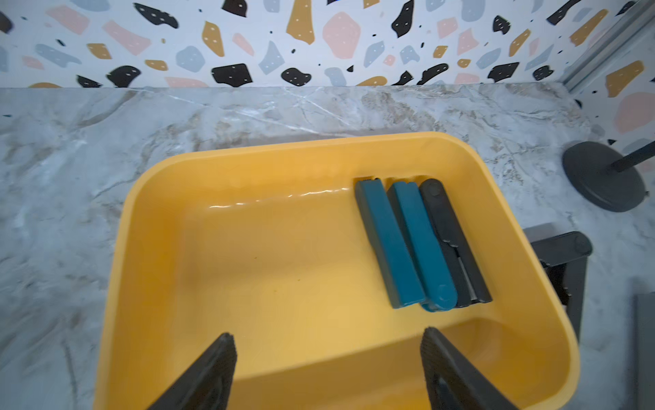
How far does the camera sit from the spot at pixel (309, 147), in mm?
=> 227
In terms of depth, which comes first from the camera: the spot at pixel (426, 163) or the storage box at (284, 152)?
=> storage box at (284, 152)
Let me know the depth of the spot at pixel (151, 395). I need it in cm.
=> 17.5
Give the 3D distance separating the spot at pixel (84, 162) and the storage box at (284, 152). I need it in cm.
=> 25.1
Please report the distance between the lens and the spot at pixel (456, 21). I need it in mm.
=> 345
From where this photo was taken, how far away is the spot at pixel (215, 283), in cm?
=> 22.9
